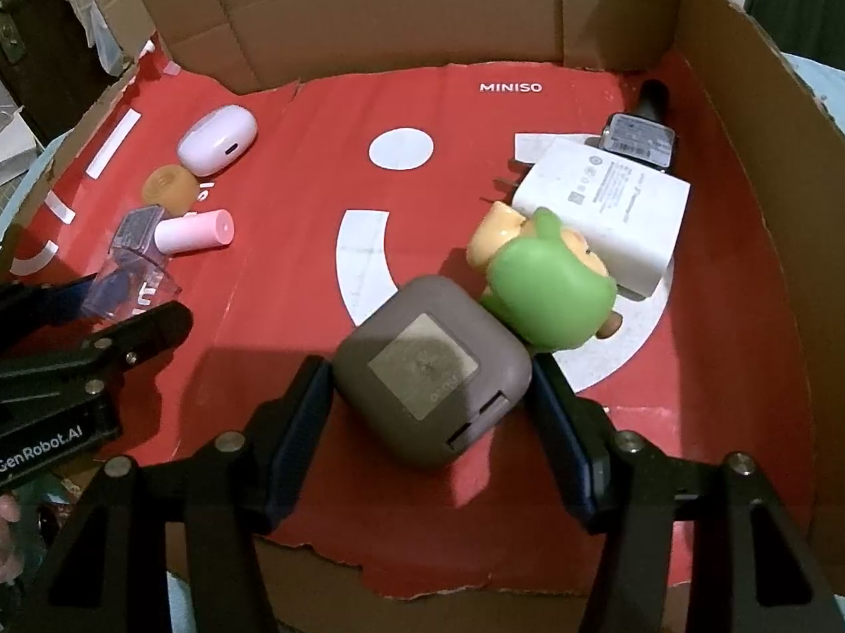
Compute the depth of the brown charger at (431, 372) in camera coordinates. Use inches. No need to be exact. About 4 inches
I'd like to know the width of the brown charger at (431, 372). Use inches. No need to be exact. About 2 inches
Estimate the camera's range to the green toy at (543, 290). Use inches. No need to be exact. About 4 inches
